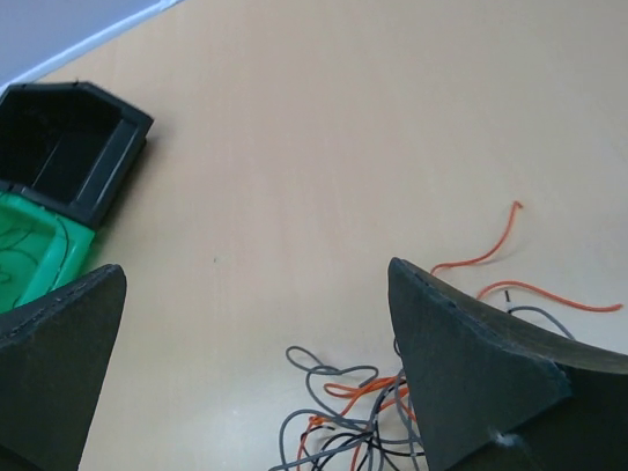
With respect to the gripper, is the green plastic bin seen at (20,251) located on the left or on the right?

Left.

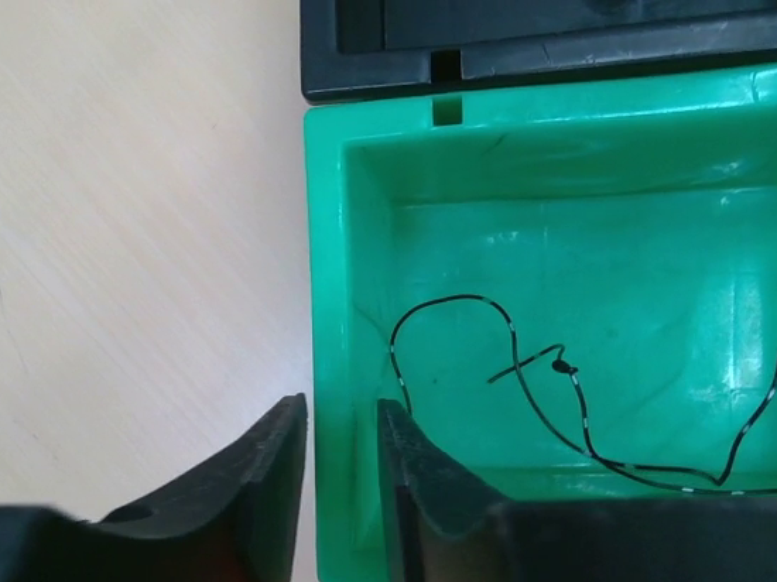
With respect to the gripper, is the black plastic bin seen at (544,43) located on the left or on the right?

Right.

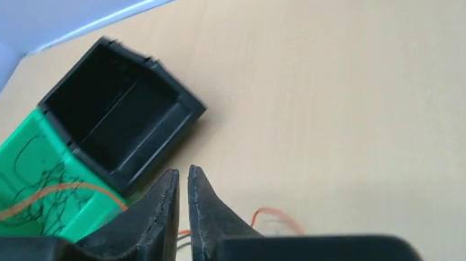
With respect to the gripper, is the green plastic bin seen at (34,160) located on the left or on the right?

Left.

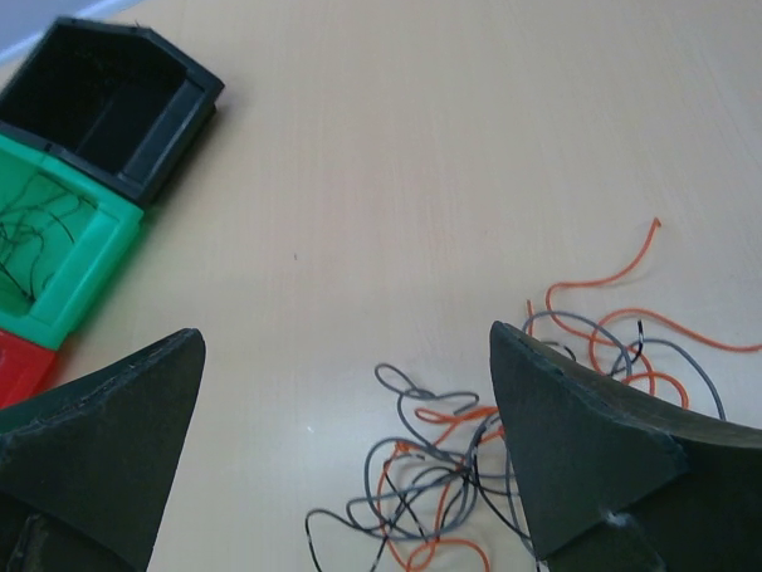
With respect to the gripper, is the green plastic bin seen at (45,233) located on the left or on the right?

Left.

